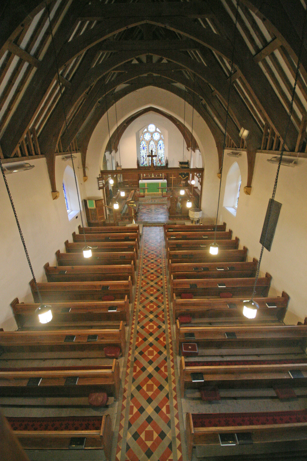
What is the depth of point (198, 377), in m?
4.75
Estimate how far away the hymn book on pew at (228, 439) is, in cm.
376.8
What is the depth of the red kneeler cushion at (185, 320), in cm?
639.1
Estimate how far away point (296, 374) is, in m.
4.78
